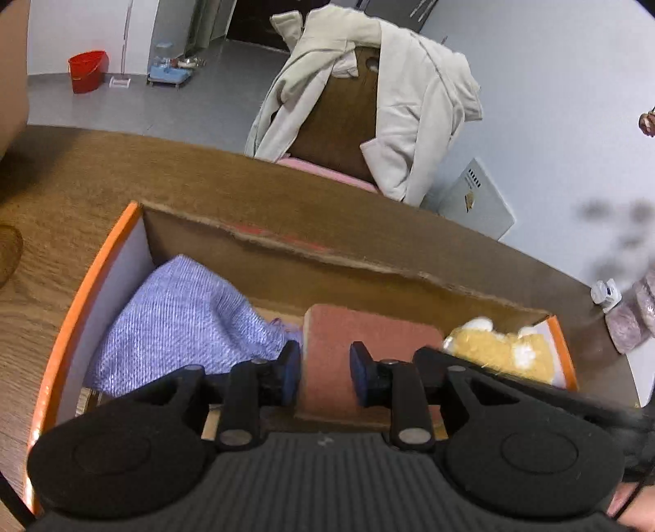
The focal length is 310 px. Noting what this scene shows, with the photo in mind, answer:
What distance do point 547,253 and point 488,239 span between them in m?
0.567

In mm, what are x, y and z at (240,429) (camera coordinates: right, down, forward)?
(-20, 36, 62)

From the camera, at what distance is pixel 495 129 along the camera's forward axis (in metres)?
1.054

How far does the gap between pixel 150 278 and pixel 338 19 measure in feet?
2.505

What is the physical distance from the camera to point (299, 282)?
0.589ft

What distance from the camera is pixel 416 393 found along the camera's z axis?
0.080m

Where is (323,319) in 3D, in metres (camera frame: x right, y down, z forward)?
(-0.002, 0.027, 0.176)

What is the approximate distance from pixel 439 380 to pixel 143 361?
0.395 feet

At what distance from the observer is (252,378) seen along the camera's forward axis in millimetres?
88

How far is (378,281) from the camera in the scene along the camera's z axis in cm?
18.4

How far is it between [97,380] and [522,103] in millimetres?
1387

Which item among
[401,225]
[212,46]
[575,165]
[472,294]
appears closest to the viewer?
[472,294]

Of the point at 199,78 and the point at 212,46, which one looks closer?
the point at 199,78

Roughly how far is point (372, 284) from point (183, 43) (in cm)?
317.7

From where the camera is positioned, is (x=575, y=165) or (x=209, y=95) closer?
(x=575, y=165)

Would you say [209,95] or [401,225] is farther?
[209,95]

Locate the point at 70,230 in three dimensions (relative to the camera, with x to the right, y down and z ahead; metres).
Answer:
(-0.204, -0.034, 0.178)

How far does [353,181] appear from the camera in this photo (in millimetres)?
818

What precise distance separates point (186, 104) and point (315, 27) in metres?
1.599

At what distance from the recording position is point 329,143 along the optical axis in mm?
783

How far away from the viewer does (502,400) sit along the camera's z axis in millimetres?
76

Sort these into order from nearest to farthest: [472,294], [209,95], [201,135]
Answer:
[472,294]
[201,135]
[209,95]

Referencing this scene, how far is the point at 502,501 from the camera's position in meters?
0.035
